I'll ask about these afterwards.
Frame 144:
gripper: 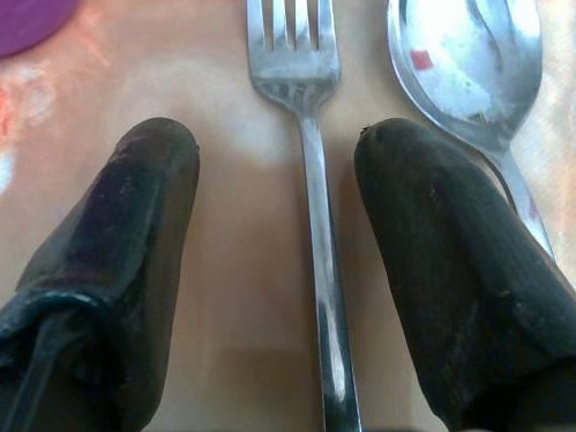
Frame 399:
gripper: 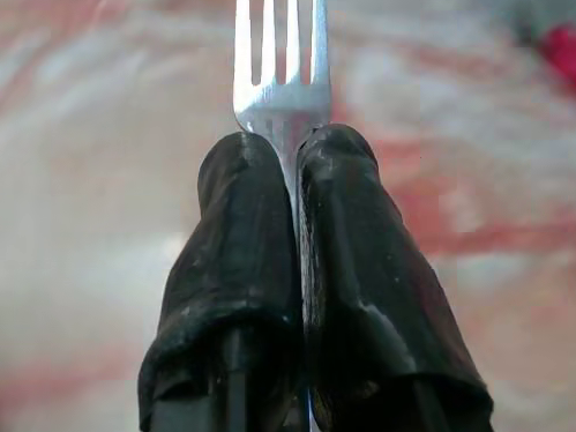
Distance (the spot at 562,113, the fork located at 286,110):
24.0 centimetres
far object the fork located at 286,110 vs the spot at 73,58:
The spot at 73,58
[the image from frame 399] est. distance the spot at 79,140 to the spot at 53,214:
4.9 centimetres
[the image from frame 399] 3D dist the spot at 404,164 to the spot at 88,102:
16.9 centimetres
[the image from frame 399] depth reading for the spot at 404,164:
23.4 centimetres
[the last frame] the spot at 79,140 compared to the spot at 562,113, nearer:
The spot at 79,140
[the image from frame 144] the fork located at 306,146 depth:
10.9 centimetres
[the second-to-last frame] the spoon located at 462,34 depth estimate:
11.8 centimetres
